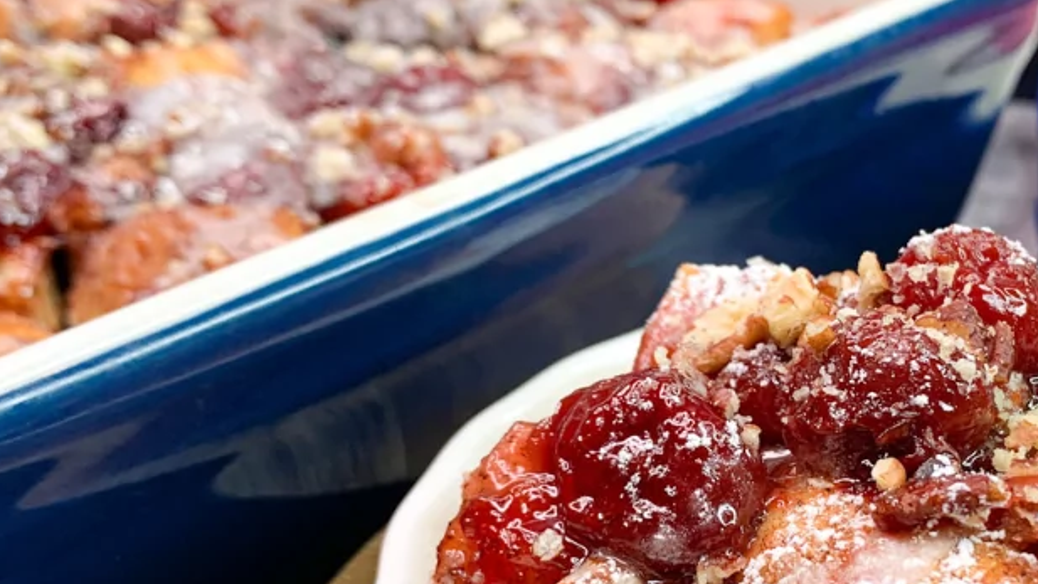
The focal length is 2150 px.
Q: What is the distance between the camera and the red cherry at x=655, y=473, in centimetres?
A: Roughly 21.0 centimeters.
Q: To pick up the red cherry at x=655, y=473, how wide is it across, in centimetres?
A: Roughly 1.8 centimeters.
